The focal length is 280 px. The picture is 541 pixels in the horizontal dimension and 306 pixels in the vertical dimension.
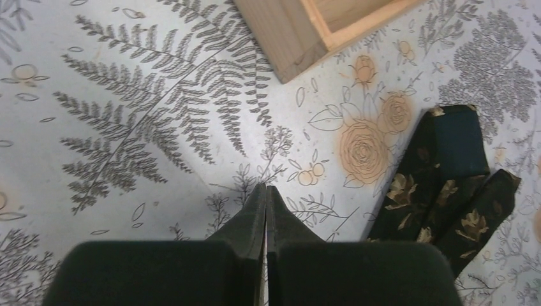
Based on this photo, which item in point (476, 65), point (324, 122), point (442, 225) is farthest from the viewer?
point (476, 65)

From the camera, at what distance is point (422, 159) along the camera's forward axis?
0.625ft

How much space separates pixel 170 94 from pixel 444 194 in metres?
0.192

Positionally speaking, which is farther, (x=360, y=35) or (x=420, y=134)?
(x=420, y=134)

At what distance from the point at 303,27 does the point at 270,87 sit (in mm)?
45

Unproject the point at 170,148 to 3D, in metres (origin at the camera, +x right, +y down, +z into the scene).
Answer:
(-0.051, -0.004, 0.138)

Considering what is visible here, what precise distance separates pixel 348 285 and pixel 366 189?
0.160m

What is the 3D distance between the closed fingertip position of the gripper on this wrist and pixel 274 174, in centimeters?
1.2

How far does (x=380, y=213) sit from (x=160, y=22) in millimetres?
171

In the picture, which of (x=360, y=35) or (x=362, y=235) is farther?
(x=362, y=235)

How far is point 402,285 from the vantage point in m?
0.030

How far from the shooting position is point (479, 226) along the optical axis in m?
0.203

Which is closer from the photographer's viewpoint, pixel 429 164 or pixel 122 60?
pixel 122 60

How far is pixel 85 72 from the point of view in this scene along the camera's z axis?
12.6 cm

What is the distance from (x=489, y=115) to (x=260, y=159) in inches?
8.45

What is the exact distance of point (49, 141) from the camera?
11.9 centimetres

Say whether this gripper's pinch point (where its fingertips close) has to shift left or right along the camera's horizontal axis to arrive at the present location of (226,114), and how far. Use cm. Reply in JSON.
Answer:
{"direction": "left", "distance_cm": 2.2}

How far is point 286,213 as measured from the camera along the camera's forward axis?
10.1cm

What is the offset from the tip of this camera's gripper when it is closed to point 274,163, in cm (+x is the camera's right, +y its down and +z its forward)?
(0.4, -1.4, 0.9)

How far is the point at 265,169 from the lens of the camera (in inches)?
6.13

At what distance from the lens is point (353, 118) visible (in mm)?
181

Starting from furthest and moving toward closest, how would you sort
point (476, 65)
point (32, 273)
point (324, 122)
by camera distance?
1. point (476, 65)
2. point (324, 122)
3. point (32, 273)

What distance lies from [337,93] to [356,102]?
0.052 feet

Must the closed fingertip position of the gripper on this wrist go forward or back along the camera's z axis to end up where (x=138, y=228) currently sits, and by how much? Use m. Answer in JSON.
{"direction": "back", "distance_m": 0.020}

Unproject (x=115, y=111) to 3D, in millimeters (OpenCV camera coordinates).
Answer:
(-74, -21, 129)

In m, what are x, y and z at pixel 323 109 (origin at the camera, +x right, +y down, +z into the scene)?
(0.033, -0.029, 0.173)

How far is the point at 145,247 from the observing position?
0.033 m
